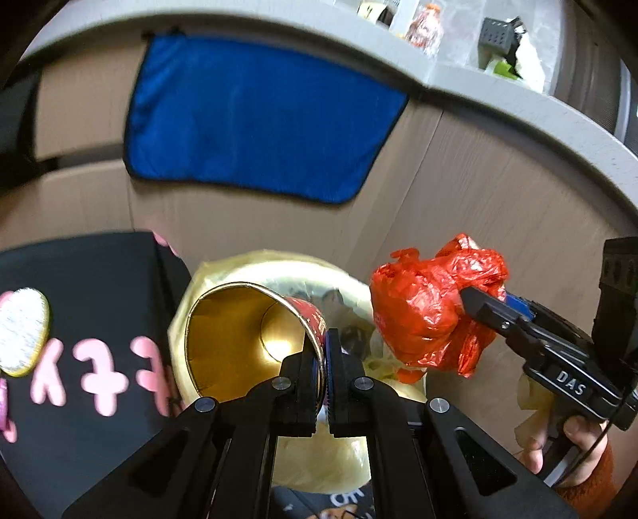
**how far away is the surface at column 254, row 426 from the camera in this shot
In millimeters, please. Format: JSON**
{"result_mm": 56}

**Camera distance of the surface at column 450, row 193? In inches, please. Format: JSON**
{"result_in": 12.1}

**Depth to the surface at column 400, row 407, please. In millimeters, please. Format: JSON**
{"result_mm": 63}

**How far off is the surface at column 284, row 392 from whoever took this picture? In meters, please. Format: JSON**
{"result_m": 0.072}

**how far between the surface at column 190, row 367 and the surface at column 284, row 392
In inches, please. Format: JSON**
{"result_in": 2.6}

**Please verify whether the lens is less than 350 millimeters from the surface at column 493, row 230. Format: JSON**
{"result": true}

